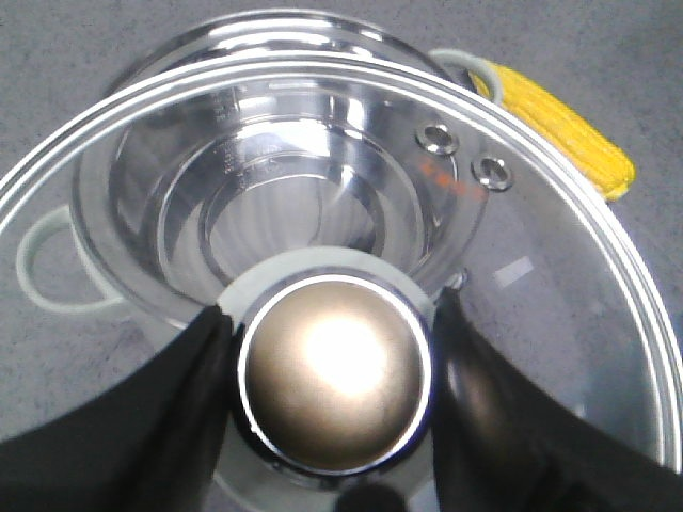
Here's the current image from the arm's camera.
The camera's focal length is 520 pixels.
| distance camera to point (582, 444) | 2.8 inches |
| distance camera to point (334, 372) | 4.2 inches |
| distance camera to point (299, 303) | 4.3 inches |
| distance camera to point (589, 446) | 2.8 inches |
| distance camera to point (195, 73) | 7.0 inches |
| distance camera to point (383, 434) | 4.0 inches |
